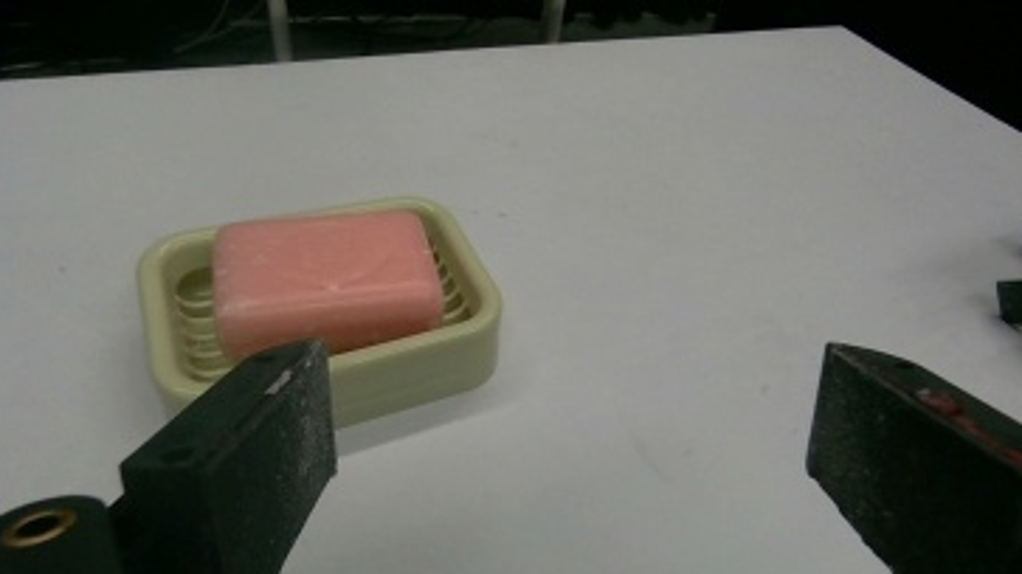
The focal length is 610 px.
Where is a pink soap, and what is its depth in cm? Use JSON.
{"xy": [327, 277], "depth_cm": 20.9}
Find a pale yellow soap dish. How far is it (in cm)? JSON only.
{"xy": [398, 372], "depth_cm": 21.6}
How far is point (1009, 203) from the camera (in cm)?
42.1
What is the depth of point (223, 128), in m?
0.337
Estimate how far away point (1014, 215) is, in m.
0.412
